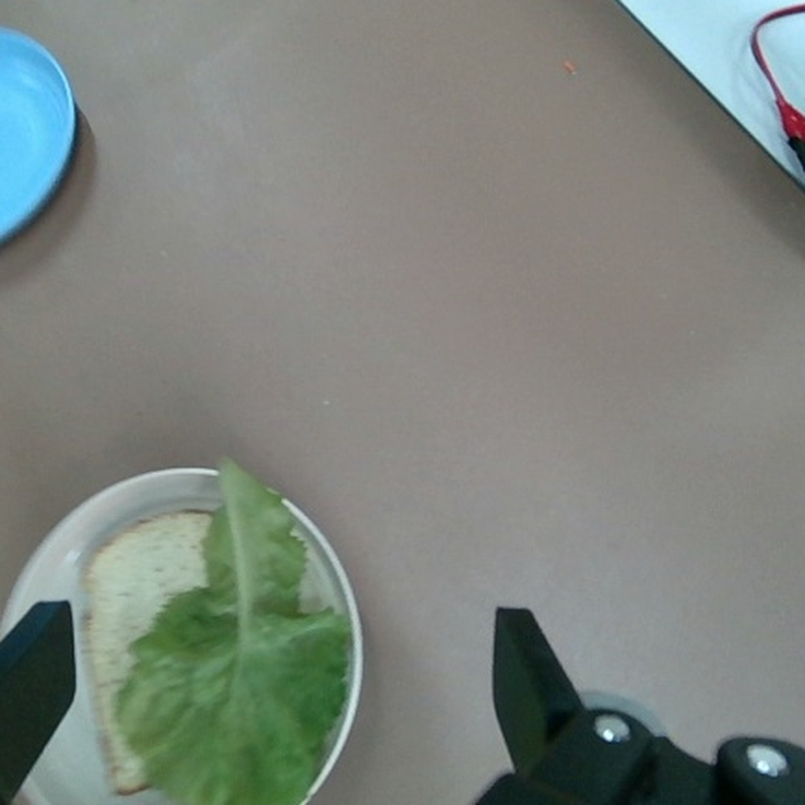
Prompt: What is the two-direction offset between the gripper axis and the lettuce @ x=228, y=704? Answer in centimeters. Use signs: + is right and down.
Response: [-4.4, 14.0]

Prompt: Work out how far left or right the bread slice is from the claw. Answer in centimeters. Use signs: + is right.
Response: -9.5

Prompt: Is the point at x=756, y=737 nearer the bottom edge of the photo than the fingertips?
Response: yes

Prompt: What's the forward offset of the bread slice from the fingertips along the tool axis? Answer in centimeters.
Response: 24.3

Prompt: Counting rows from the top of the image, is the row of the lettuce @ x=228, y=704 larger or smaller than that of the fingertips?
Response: larger

